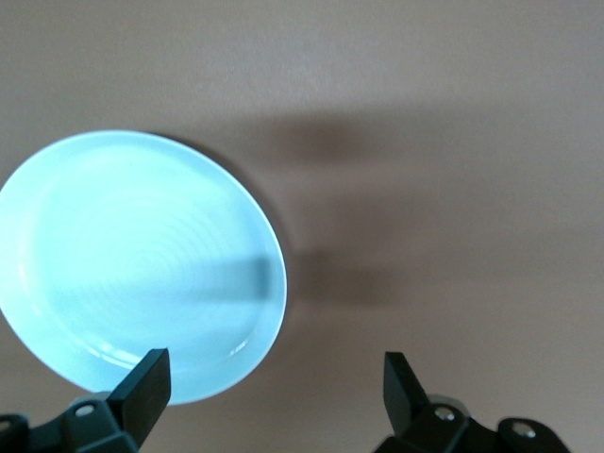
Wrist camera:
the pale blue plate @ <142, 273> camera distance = 0.24 meters
